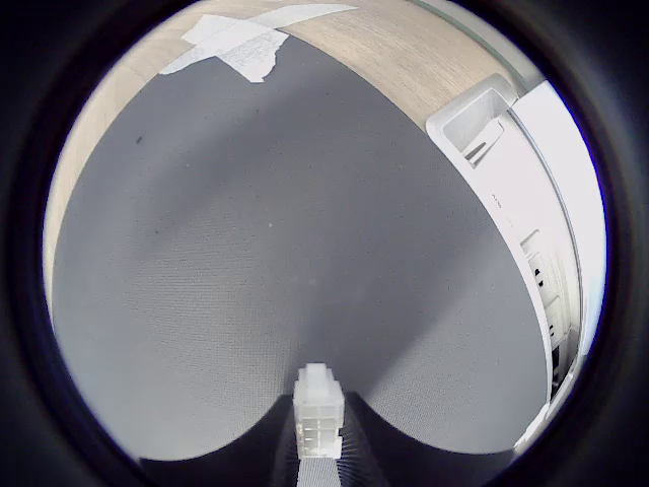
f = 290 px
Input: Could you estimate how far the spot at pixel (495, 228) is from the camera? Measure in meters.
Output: 0.088 meters
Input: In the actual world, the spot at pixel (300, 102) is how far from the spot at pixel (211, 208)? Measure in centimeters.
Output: 4.5 centimeters
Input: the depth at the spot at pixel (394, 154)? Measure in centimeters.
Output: 8.5 centimeters
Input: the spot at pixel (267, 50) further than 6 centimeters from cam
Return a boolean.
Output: true
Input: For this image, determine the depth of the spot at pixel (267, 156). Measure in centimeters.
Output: 8.1 centimeters
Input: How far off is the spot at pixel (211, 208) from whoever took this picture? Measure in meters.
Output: 0.079 meters
